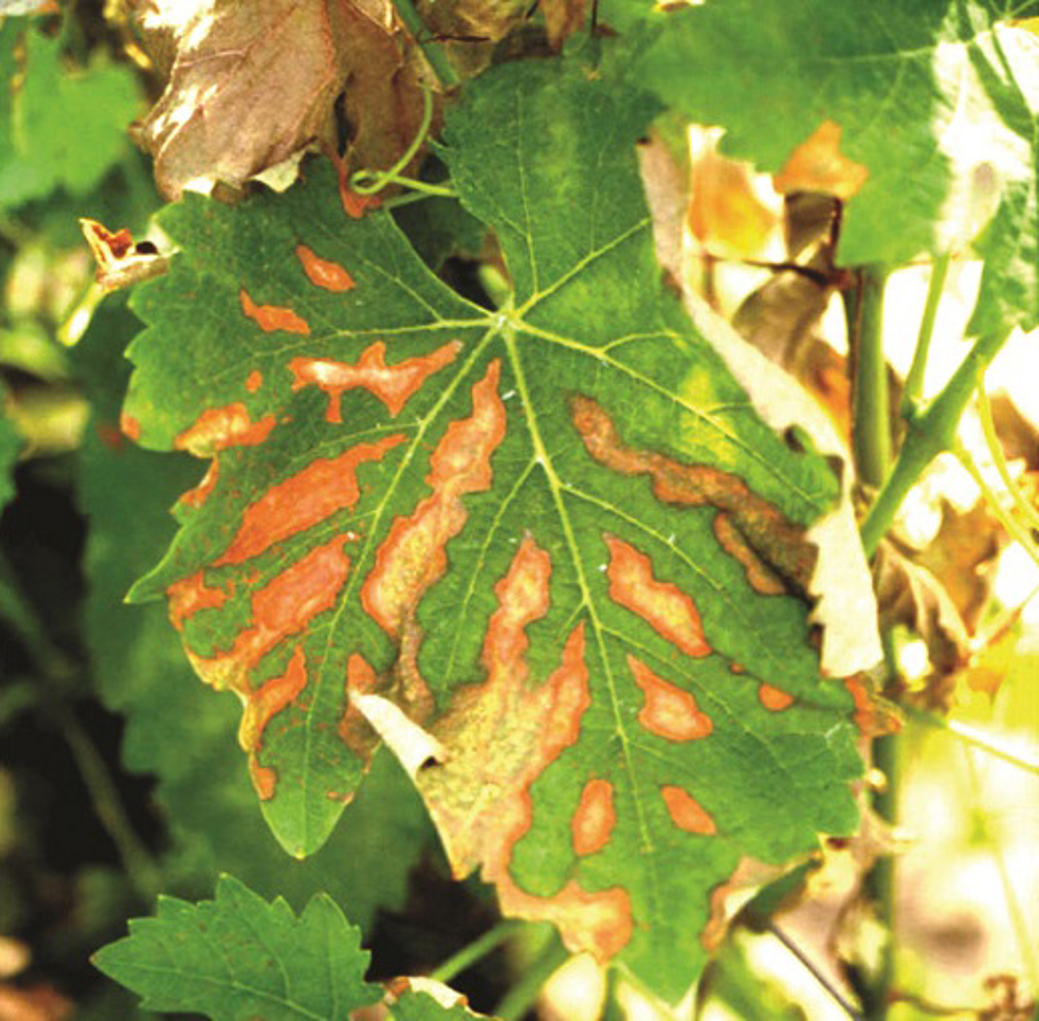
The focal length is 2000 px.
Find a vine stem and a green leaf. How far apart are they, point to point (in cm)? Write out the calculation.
Vine stem: at (929, 439), depth ≈ 34.3 cm
Green leaf: at (503, 529), depth ≈ 33.7 cm
Offset in the image plane ≈ 7.4 cm
Depth offset = 34.3 − 33.7 = 0.6 cm
Straight-line distance = √(offset in the image plane² + depth offset²) = √(7.4² + 0.6²) = 7.4 cm
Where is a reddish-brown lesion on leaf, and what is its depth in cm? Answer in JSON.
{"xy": [515, 758], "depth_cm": 33.4}
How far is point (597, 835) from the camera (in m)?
0.332
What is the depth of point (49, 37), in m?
0.443
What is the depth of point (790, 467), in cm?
31.9
